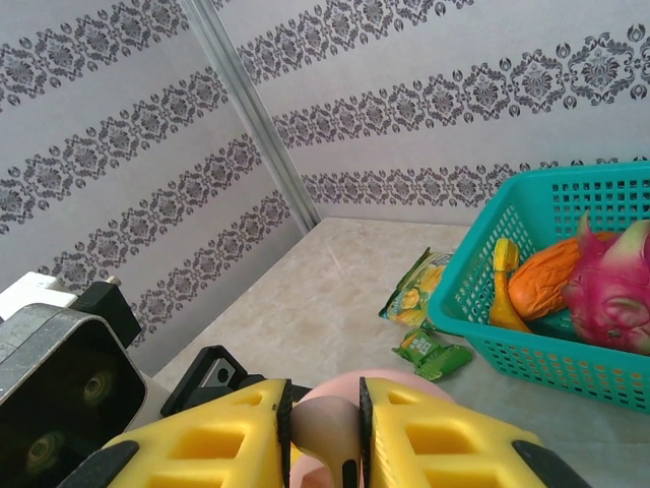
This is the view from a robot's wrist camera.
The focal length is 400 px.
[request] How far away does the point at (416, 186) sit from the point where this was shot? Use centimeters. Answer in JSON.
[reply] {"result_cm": 65.6}
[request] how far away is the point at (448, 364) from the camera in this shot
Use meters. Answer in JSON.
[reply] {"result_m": 0.421}
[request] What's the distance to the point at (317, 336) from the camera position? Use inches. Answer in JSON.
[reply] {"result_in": 22.6}
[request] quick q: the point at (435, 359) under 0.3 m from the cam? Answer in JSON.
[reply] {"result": false}
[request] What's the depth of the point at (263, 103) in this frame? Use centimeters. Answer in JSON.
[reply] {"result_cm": 78.0}
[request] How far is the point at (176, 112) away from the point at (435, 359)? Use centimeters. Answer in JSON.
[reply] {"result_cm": 59.0}
